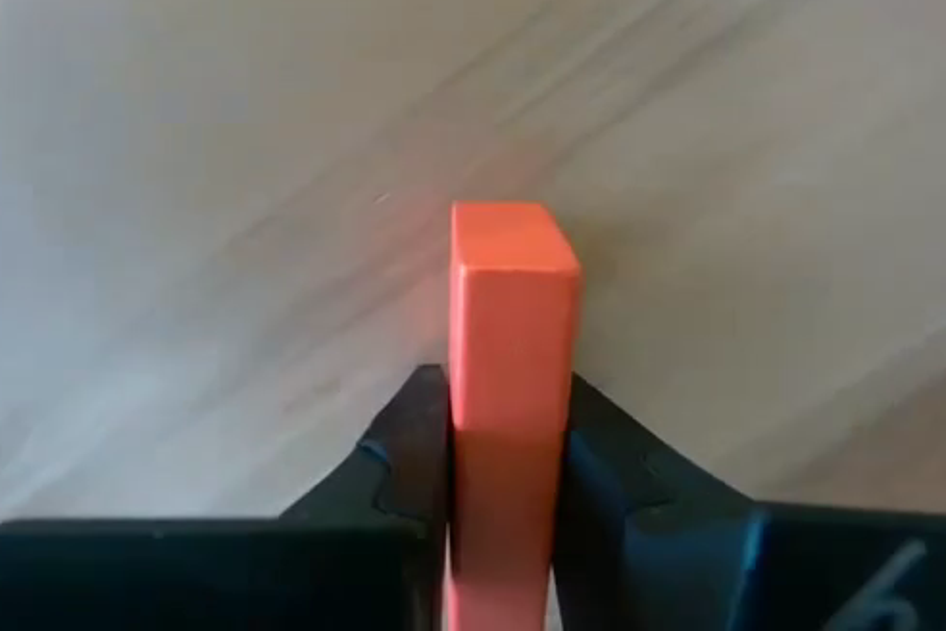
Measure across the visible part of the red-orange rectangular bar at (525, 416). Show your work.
Real span ≈ 1.5 cm
Endpoints: (450, 415), (568, 418)
Apparent span = √((568 − 450)² + (418 − 415)²) = 118 px
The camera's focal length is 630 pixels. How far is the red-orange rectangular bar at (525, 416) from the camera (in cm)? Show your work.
Depth = focal length × real span / apparent span = 630 × 1.5 / 118 = 8.0 cm
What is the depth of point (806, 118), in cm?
9.7
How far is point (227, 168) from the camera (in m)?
0.098
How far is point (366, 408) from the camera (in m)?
0.115
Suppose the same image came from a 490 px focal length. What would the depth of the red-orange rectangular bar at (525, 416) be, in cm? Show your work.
Depth = focal length × real span / apparent span = 490 × 1.5 / 118 = 6.2 cm
